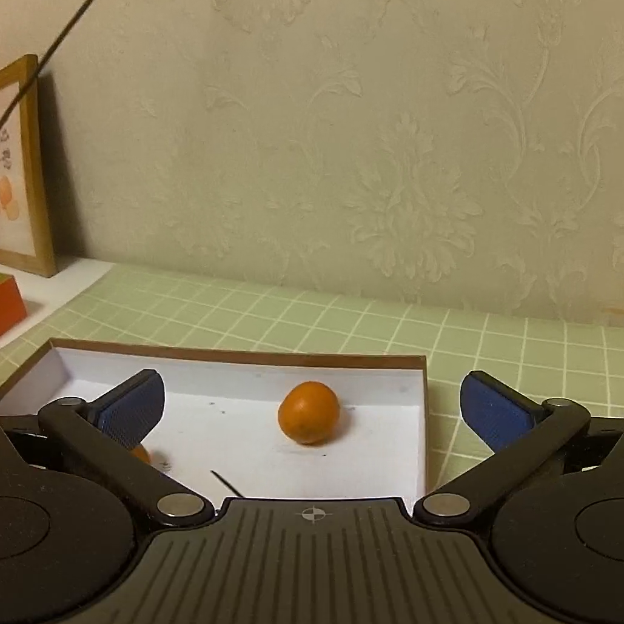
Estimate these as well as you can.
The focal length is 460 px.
Operator: Does the round tangerine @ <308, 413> have a width smaller than 72 mm?
Options: No | Yes
Robot: Yes
Operator: In camera terms, the target is the white shallow box @ <218, 422>: what left/right, up/down and forward/back move should the round tangerine @ <308, 413> make to get there?
Options: 67 mm right, 23 mm down, 42 mm forward | 67 mm right, 23 mm up, 42 mm forward | 67 mm left, 23 mm up, 42 mm forward | 67 mm left, 23 mm down, 42 mm forward
Robot: 67 mm left, 23 mm down, 42 mm forward
